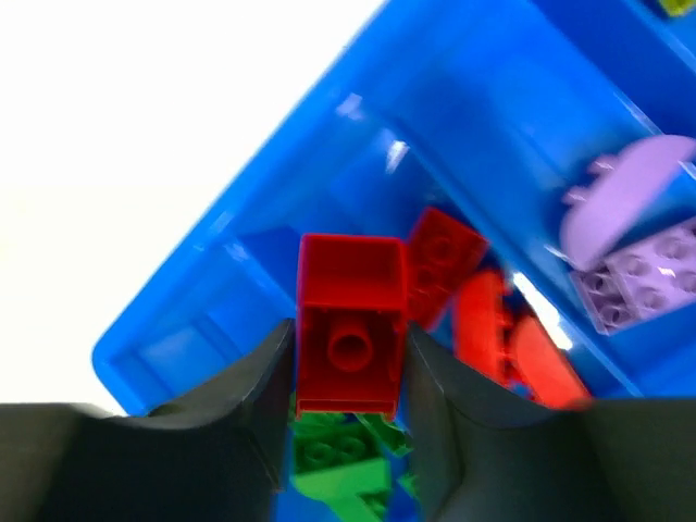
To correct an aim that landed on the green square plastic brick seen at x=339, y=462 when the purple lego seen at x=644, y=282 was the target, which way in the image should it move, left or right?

right

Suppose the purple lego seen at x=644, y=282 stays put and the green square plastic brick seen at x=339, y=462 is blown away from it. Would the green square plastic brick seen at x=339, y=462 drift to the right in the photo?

no

